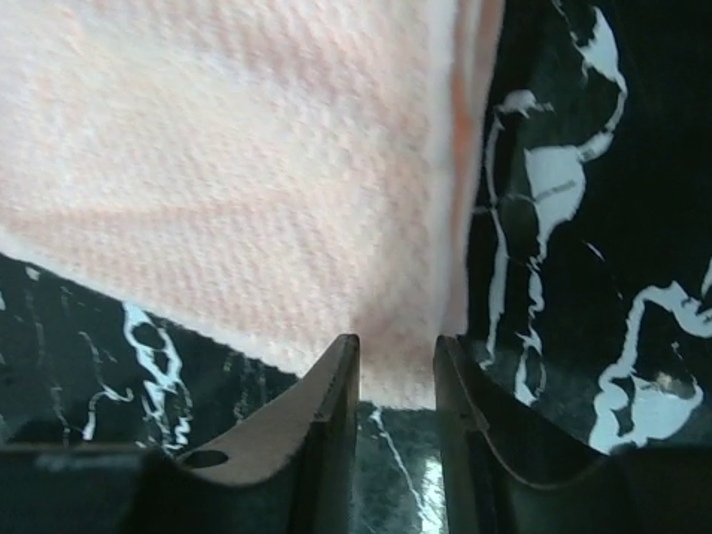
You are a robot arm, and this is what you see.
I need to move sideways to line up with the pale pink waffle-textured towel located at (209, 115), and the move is 2.0 inches left.
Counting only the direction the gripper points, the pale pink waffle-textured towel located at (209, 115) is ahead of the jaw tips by 2.1 inches.
